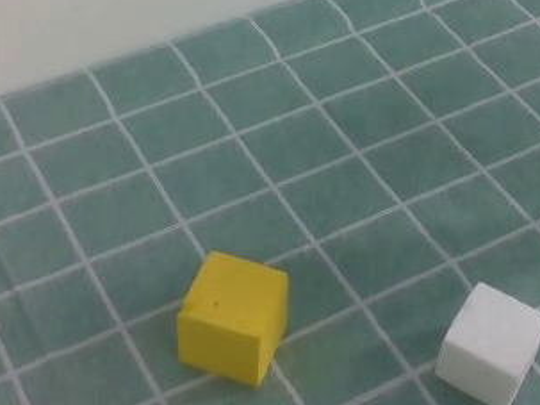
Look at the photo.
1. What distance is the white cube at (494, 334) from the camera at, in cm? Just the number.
43.6
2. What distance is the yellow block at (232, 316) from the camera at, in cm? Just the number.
43.2
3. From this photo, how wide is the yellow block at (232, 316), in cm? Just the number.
4.3
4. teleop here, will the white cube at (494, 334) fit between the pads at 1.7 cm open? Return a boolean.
False
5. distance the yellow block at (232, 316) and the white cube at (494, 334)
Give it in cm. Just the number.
10.5
